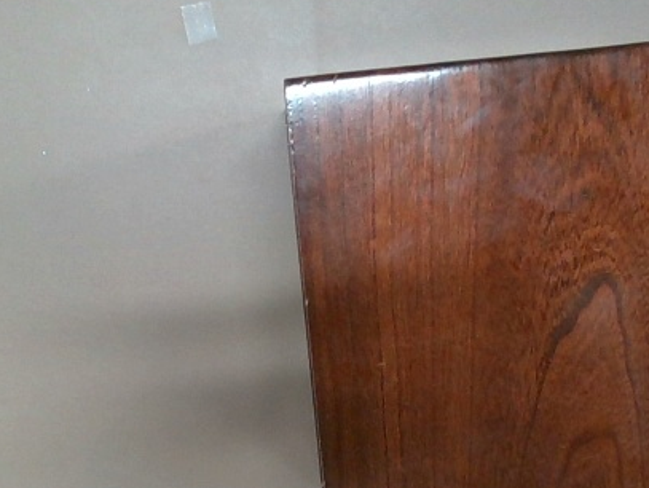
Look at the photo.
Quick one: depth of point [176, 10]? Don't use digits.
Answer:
twenty inches
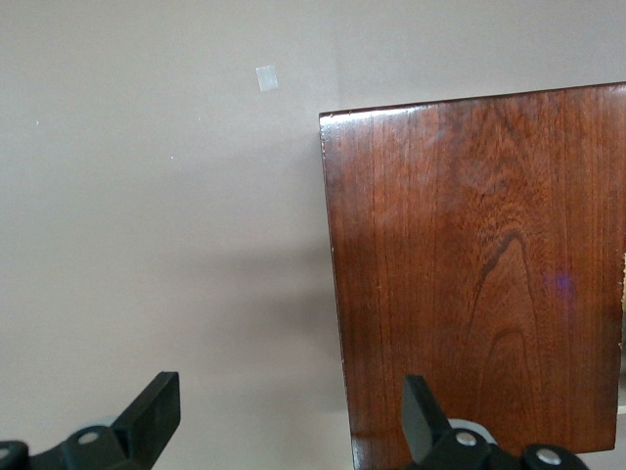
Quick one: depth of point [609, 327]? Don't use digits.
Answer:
thirteen inches
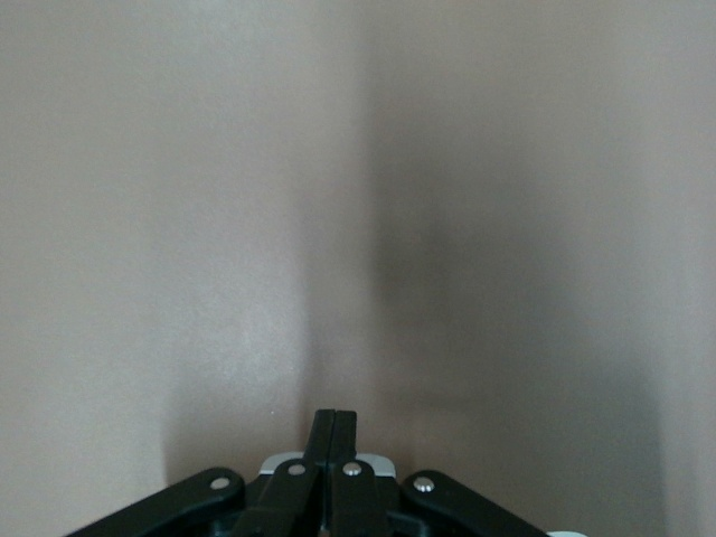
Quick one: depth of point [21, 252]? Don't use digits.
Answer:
eleven inches
